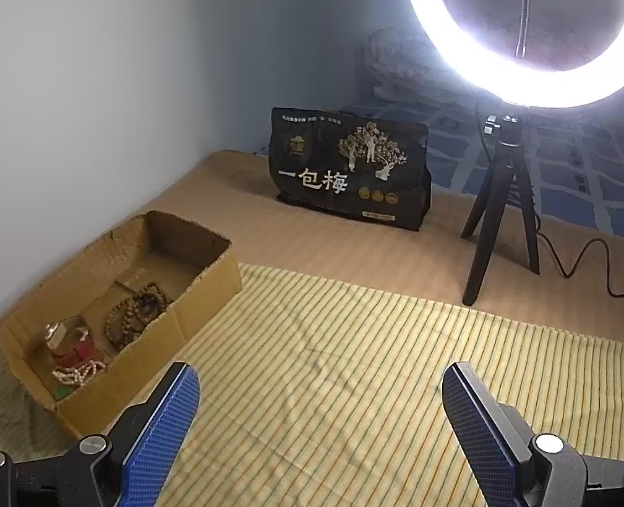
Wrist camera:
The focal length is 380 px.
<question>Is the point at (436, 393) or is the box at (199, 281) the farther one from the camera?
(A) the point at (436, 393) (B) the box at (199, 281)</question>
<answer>(B) the box at (199, 281)</answer>
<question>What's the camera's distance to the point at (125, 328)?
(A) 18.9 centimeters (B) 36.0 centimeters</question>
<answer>(B) 36.0 centimeters</answer>
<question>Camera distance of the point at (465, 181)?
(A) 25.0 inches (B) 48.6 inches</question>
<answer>(A) 25.0 inches</answer>
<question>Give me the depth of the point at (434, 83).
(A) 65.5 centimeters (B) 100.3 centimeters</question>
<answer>(B) 100.3 centimeters</answer>
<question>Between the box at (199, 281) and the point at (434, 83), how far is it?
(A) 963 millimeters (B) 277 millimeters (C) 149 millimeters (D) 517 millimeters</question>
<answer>(A) 963 millimeters</answer>
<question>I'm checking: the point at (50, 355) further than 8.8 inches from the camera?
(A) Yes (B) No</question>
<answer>(A) Yes</answer>
